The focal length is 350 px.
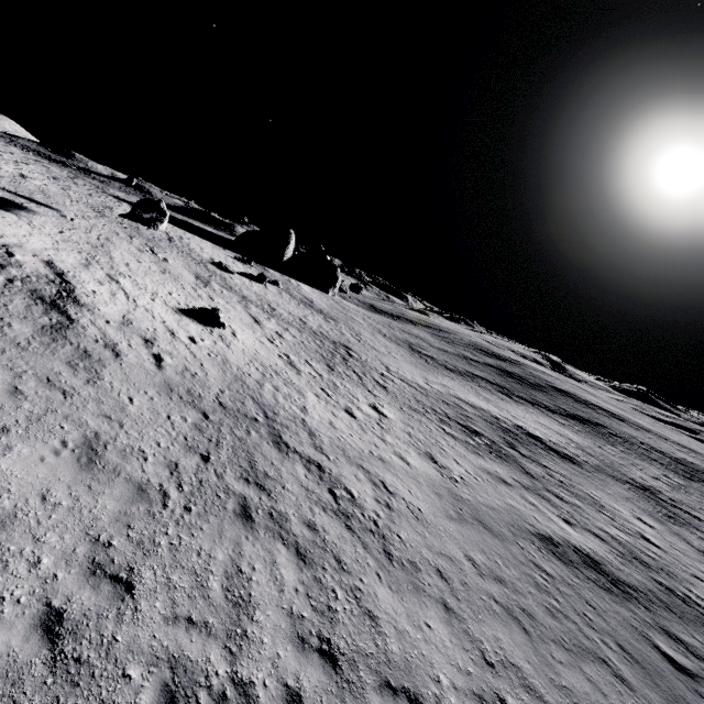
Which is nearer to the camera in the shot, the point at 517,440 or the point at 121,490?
the point at 121,490

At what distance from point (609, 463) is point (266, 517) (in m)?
35.7

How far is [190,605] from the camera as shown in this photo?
6586mm

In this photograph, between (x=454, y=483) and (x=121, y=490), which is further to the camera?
(x=454, y=483)

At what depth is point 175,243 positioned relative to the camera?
34156 millimetres

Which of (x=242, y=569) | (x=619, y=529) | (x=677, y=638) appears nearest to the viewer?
(x=242, y=569)

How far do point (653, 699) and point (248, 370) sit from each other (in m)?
17.8

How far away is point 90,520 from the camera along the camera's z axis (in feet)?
23.1

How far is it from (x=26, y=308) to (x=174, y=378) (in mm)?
5241

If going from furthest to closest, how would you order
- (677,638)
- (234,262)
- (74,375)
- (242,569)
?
1. (234,262)
2. (677,638)
3. (74,375)
4. (242,569)

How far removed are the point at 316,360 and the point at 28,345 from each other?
16.5 metres

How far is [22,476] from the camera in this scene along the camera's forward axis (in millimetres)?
7090

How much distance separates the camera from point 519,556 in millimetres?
13406

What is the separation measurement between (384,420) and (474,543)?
8.61 metres

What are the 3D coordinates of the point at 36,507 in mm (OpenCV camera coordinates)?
(-6026, 2976, 6730)

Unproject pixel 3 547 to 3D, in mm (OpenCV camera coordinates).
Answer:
(-5869, 3291, 5934)

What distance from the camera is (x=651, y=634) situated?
39.9 feet

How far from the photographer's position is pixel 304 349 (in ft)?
86.5

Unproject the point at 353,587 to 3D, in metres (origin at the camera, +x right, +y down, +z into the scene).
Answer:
(0.04, 5.82, 8.69)

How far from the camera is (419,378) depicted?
1442 inches

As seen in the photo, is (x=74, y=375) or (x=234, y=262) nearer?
(x=74, y=375)

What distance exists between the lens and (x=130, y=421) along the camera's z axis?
10.0 m

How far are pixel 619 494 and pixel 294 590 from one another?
27.9 m
